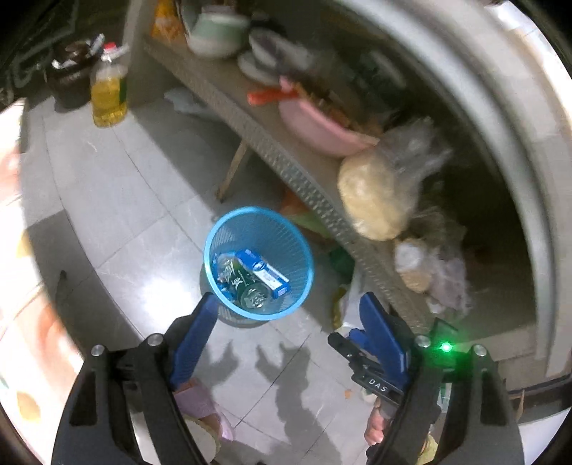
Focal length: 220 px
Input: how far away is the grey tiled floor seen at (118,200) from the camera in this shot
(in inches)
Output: Approximately 19.9 in
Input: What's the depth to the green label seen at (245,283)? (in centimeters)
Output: Approximately 55.0 cm
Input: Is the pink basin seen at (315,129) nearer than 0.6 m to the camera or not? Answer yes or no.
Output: Yes
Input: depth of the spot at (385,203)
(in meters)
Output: Approximately 0.372 m
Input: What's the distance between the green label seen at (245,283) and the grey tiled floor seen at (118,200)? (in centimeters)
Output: Approximately 45.8 cm
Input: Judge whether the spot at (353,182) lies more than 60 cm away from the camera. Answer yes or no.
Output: No
